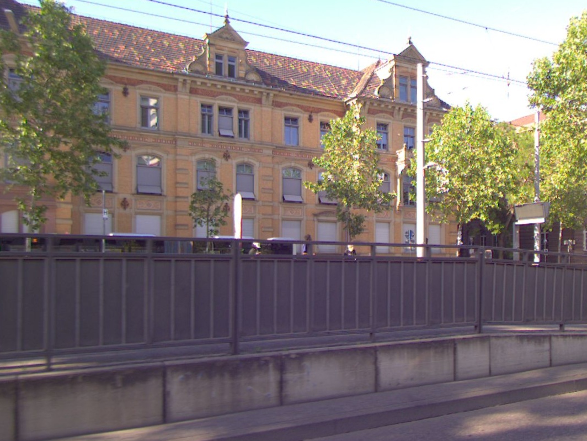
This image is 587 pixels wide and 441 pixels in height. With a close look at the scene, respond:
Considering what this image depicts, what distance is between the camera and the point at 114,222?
38.6 m

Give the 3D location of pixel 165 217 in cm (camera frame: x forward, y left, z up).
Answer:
(4003, 907, 16)

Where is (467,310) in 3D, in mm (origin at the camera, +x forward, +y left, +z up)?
(5910, -1961, -965)

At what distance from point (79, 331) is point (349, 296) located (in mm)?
2410

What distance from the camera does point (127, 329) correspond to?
436cm

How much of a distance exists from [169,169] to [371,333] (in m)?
36.5

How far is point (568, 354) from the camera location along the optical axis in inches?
249

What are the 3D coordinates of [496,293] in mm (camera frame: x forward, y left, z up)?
(6070, -2354, -810)

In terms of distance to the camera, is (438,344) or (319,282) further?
(438,344)

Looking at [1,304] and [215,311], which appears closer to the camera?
[1,304]

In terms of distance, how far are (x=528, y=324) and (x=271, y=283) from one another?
12.2ft

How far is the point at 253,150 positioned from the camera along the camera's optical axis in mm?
42860

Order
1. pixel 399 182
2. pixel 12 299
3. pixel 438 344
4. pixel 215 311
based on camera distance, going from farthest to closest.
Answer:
pixel 399 182 → pixel 438 344 → pixel 215 311 → pixel 12 299

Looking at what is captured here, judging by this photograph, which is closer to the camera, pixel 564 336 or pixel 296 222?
pixel 564 336

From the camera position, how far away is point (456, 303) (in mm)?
5817

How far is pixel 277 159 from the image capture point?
1726 inches

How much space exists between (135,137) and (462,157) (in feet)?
73.3

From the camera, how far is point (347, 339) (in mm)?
5263

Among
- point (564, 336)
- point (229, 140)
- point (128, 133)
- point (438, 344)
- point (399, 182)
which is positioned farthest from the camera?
point (399, 182)

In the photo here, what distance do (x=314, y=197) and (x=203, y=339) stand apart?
40.7m

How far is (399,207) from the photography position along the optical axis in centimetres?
4614

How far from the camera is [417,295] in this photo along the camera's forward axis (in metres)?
5.58

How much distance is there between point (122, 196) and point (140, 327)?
1424 inches
